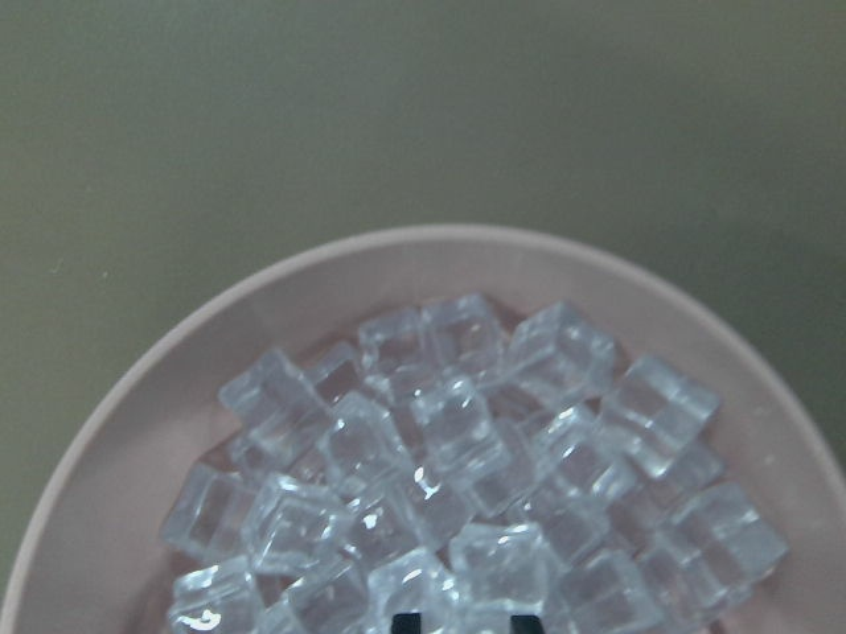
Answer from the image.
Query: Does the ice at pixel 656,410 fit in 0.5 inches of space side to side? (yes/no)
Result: No.
